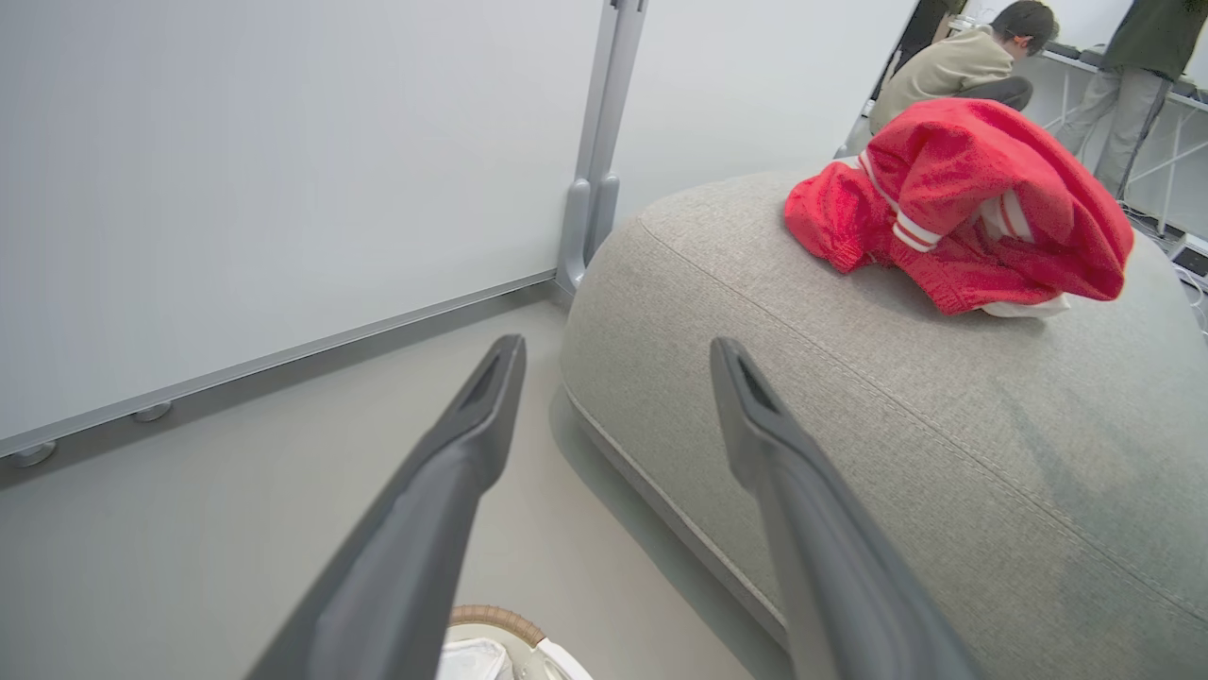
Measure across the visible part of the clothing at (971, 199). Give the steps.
Real size ~ 13.2 cm
Endpoints: (931, 299), (1009, 107)
Size in pixels = sqrt((1009 - 931)**2 + (299 - 107)**2) = 207 px
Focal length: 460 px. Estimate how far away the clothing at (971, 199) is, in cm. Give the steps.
Depth = focal length * real size / size in pixels = 460 * 13.2 / 207 = 29.3 cm
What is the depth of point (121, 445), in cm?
46.9
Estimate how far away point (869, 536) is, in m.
0.06
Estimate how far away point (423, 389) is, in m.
0.62
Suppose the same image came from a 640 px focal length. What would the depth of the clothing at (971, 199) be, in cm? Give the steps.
Depth = focal length * real size / size in pixels = 640 * 13.2 / 207 = 40.8 cm
